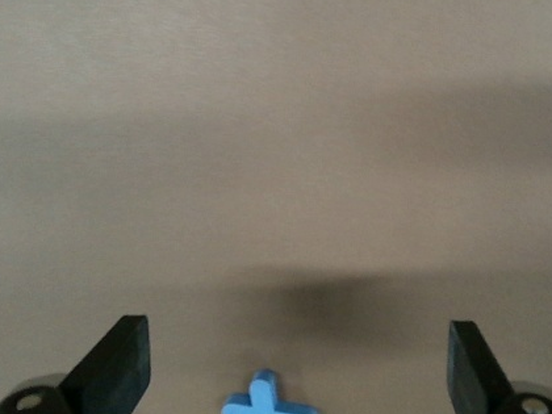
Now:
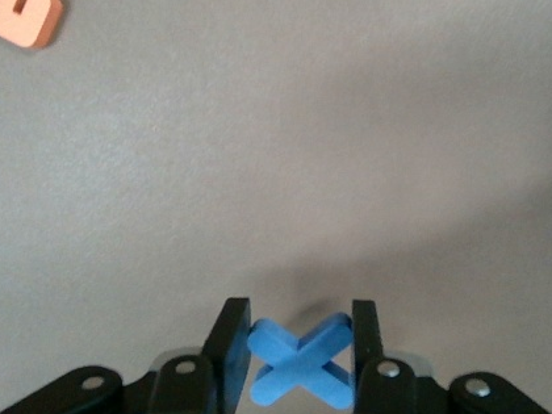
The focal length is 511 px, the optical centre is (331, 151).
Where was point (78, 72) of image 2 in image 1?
[251, 14]
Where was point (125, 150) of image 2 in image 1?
[270, 100]
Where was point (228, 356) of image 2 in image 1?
on the gripper
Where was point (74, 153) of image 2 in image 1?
[222, 86]
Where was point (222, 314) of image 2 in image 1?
on the gripper
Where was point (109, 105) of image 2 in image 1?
[269, 54]
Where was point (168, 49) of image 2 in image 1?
[343, 21]
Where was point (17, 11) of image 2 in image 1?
out of view
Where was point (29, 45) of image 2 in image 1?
out of view
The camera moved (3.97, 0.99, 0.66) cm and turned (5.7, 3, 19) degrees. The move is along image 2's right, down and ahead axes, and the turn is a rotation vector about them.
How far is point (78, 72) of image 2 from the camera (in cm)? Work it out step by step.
Same point in image 1: (251, 14)
Lens distortion: small
Corrected for the turn = (251, 14) rotated by (-5.7, -3, -19) degrees = (194, 102)
Disparity in x = 194 - 78 = 116 px
Pixels from centre = 194 - 331 = -137 px
Depth = (focal length · move right - pixels from centre · move ahead) / disparity = (511 · 3.97 - (-137) · 0.66) / 116 = (2028.67 - (-90.42)) / 116 = 2119.09 / 116 = 18.3 cm
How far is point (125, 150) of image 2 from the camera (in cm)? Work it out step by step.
Same point in image 1: (270, 100)
Lens distortion: small
Corrected for the turn = (270, 100) rotated by (-5.7, -3, -19) degrees = (238, 177)
Disparity in x = 238 - 125 = 113 px
Pixels from centre = 238 - 331 = -93 px
Depth = (focal length · move right - pixels from centre · move ahead) / disparity = (511 · 3.97 - (-93) · 0.66) / 113 = (2028.67 - (-61.38)) / 113 = 2090.05 / 113 = 18.5 cm
